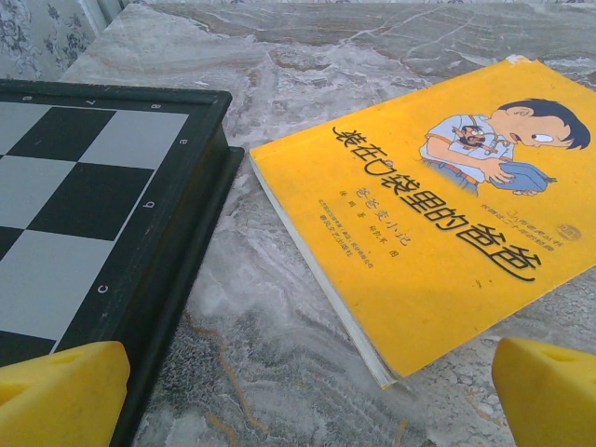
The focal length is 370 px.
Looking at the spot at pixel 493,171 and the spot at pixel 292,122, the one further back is the spot at pixel 292,122.
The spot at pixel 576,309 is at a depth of 16 centimeters.
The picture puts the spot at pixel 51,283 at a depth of 13 centimeters.
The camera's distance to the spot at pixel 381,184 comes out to 19 centimeters.
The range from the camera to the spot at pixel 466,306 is 14 centimeters.
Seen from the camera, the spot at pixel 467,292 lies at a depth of 15 centimeters.
